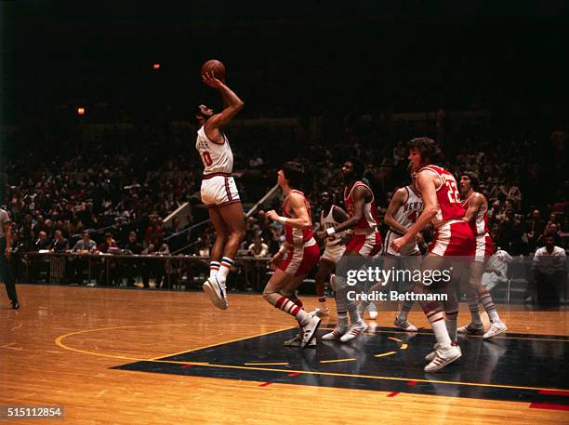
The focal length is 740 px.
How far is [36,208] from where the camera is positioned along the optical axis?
2061 centimetres

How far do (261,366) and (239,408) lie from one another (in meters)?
1.49

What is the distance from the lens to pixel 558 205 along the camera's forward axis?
535 inches

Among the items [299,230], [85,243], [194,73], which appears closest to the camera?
[299,230]

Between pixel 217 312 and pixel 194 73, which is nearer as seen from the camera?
pixel 217 312

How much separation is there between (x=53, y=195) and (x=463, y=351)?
16413mm

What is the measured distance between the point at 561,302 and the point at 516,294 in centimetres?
68

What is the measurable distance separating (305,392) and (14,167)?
20.9 metres

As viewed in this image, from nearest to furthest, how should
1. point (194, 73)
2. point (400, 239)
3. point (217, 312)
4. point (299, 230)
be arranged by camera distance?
point (400, 239)
point (299, 230)
point (217, 312)
point (194, 73)

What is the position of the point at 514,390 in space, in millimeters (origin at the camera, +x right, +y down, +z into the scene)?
(1629, 1257, 5227)

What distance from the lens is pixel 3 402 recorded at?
15.8ft

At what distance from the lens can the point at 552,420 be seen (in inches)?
171

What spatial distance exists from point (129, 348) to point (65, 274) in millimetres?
9603

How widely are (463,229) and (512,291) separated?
6322 millimetres

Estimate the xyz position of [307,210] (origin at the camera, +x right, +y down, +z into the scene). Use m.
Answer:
(0.21, -0.02, 6.92)

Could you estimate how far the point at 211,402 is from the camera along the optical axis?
4.86 m

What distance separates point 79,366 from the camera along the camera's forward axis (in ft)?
20.3

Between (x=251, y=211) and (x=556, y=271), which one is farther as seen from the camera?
(x=251, y=211)

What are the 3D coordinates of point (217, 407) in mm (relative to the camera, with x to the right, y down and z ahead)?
(-429, 1242, 4695)

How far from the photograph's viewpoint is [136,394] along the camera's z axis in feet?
16.6

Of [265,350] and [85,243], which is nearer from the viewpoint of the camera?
[265,350]

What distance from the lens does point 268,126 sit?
896 inches

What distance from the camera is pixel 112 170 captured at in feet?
73.6
